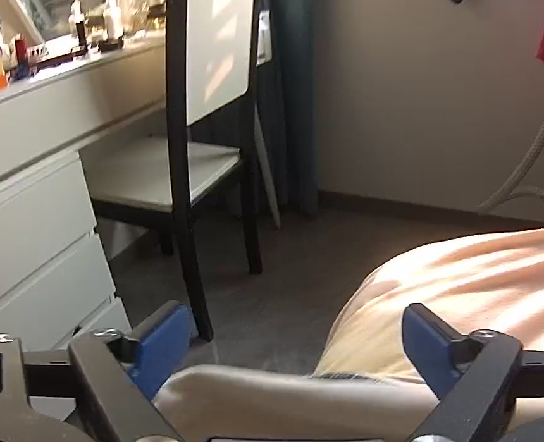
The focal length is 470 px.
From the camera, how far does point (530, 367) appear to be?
0.281 feet

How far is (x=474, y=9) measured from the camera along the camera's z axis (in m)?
1.234

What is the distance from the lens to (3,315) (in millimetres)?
723

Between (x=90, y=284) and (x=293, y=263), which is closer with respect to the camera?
(x=90, y=284)

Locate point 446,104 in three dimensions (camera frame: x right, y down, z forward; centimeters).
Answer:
(56.1, -37.2, 141.1)

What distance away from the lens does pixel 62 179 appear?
818mm

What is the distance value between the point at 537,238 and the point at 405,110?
120.1 centimetres

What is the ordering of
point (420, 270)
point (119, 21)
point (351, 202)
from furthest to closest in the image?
1. point (351, 202)
2. point (119, 21)
3. point (420, 270)

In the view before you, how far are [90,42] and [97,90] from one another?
1.020 ft

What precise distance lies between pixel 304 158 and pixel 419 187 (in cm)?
42.2

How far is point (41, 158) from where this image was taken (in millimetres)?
775

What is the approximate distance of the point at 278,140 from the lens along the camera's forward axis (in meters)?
1.649

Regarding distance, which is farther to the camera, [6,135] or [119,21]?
[119,21]

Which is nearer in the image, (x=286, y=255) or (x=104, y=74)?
(x=104, y=74)

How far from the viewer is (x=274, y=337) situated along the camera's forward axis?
123.7cm

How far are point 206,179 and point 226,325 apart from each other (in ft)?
1.380

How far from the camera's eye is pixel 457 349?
0.329ft

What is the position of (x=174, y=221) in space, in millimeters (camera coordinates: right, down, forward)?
(-223, 1, 1061)

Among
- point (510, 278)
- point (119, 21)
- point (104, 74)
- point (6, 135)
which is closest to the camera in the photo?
point (510, 278)

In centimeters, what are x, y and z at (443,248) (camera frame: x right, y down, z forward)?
(15.8, 2.6, 41.6)

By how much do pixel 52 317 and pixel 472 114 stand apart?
4.299ft

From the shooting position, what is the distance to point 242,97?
1221 mm

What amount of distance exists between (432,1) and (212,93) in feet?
2.561
